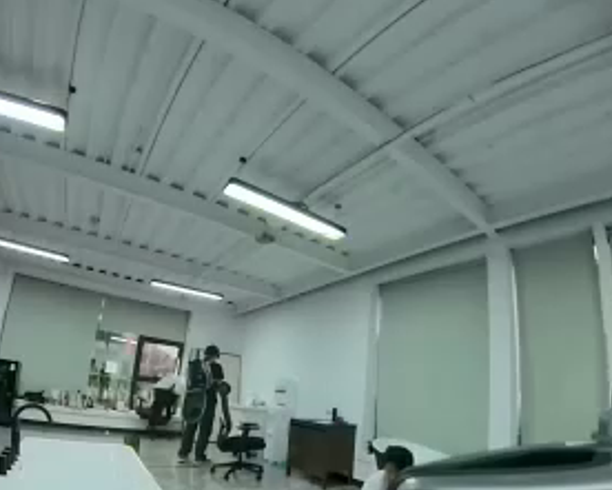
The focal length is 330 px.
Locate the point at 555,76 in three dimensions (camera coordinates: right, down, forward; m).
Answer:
(1.353, -1.050, 1.606)

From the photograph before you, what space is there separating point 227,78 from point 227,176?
101.2 centimetres

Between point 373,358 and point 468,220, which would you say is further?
point 373,358

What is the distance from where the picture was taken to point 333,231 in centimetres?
299.2

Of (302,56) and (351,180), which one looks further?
(351,180)

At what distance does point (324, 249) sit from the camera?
3990 millimetres

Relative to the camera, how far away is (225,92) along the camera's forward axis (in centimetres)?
218.1

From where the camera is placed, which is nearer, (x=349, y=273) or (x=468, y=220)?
(x=468, y=220)

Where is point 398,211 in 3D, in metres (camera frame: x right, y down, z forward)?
(0.852, -0.332, 3.131)

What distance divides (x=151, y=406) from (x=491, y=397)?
5201 millimetres

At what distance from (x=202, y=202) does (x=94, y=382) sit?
4043 mm

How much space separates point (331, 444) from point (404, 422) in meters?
0.850

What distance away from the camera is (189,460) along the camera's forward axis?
3668mm

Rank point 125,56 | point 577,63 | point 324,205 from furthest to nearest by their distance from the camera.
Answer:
point 324,205 > point 125,56 > point 577,63

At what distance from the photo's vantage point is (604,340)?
6.225ft

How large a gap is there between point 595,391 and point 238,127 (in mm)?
3307

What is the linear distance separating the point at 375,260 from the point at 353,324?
881mm

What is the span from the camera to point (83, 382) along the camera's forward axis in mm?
4972

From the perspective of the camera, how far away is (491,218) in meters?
2.760

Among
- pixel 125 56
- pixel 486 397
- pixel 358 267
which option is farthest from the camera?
pixel 358 267

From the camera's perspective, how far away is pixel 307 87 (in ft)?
6.084

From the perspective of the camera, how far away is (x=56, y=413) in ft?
14.594

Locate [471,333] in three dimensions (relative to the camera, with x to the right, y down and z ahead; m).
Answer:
(1.565, 0.790, 2.847)
